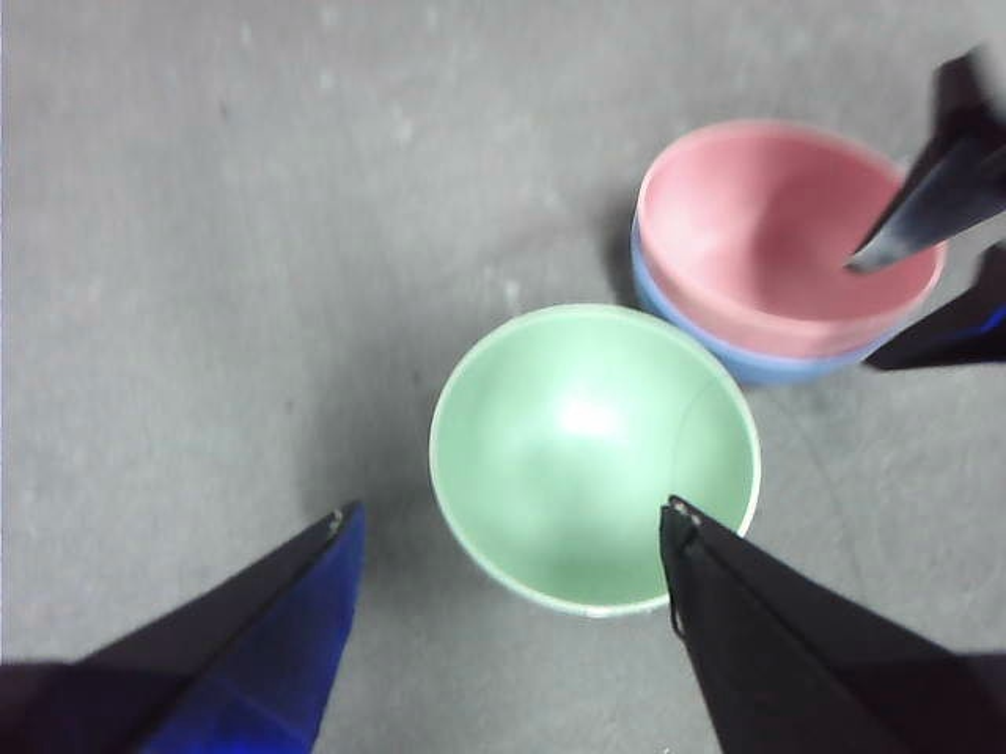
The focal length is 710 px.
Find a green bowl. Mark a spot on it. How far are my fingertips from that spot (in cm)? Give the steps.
Where the fingertips would meet: at (514, 522), depth ≈ 13.3 cm
Green bowl: at (591, 450), depth ≈ 38.7 cm
Forward = object depth - fingertip depth = 38.7 - 13.3 = 25.4 cm
Right of the fingertips ≈ 4.2 cm
Down from the fingertips ≈ 1.2 cm
Distance = sqrt(forward^2 + right^2 + down^2) = sqrt(25.4^2 + 4.2^2 + 1.2^2) = 25.8 cm
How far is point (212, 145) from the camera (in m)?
0.502
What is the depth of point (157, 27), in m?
0.558
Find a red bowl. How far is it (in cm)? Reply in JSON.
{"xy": [778, 226], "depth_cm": 43.9}
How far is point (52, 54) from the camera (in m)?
0.544
